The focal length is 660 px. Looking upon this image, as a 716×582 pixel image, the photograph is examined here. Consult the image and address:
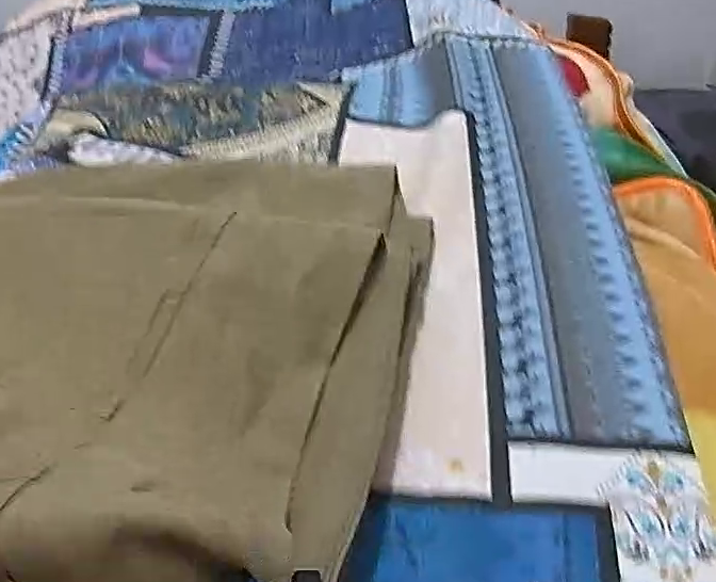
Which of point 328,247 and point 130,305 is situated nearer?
point 130,305

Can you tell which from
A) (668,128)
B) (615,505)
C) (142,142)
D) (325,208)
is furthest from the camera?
(668,128)

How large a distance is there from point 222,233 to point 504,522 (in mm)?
152

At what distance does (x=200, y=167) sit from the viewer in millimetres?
345

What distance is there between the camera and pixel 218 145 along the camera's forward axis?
42.1 centimetres

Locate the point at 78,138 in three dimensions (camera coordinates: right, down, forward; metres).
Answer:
(-0.171, -0.103, 0.385)

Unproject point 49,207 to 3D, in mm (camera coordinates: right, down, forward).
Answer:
(-126, -39, 253)

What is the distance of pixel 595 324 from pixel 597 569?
13.5cm

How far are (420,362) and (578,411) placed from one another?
0.071 metres

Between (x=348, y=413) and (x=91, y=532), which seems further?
(x=348, y=413)

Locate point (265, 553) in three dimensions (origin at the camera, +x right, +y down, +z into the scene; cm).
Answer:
(-1.8, 5.1, 12.1)

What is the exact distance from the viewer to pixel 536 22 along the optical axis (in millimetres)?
1512

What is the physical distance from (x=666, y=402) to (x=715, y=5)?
1636 mm

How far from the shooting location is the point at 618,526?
0.211m

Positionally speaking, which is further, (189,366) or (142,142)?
(142,142)

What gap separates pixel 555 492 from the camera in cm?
22.4

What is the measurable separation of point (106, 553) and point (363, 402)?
0.113m

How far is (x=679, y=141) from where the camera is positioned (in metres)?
1.322

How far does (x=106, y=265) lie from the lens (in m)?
0.232

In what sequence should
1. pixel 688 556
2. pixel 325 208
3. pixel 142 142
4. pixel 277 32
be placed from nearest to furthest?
pixel 688 556
pixel 325 208
pixel 142 142
pixel 277 32

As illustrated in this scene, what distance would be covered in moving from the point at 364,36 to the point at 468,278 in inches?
14.41

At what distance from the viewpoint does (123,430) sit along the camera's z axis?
0.564ft

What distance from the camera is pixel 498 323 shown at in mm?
307
